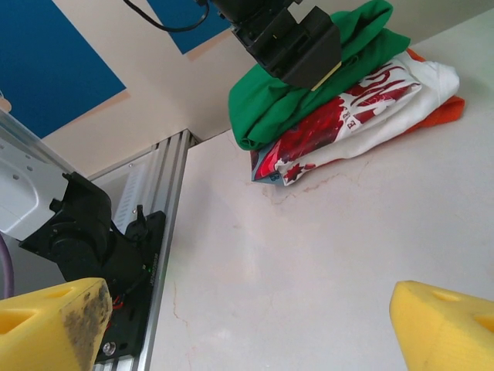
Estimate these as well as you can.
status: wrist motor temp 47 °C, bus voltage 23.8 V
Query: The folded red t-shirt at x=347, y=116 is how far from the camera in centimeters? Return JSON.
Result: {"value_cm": 31.2}
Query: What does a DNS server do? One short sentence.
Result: It translates domain names into IP addresses.
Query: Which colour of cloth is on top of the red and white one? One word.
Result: Green
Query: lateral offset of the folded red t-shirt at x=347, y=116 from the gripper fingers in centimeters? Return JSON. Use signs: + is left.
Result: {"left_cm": -10.2}
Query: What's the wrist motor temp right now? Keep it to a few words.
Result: 47 °C
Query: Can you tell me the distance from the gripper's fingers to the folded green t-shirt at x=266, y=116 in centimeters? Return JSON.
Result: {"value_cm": 25.1}
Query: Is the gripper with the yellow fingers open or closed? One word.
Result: Open
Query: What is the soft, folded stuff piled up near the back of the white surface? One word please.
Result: Clothes
